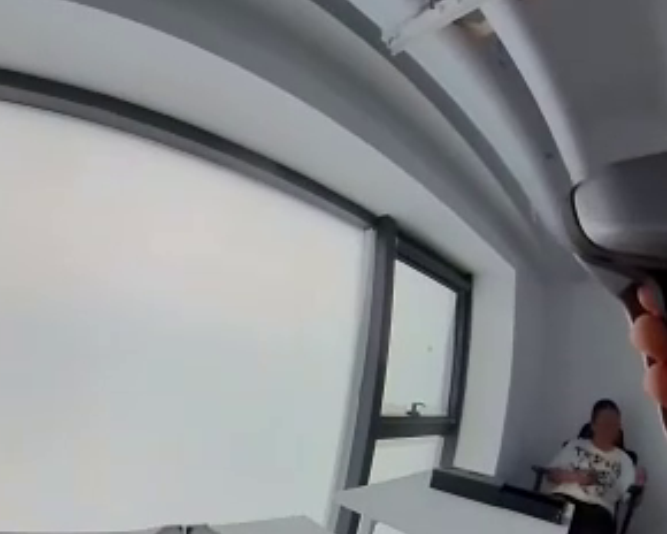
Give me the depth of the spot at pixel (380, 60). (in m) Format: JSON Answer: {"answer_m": 1.074}
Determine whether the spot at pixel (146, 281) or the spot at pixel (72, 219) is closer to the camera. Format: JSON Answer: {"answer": "spot at pixel (72, 219)"}
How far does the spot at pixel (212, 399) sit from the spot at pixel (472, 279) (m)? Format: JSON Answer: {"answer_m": 1.738}
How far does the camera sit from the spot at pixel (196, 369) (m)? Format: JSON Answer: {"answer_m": 0.916}
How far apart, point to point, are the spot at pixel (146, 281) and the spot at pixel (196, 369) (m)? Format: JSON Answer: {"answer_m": 0.297}
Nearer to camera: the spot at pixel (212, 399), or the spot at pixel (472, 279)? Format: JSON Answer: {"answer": "spot at pixel (212, 399)"}
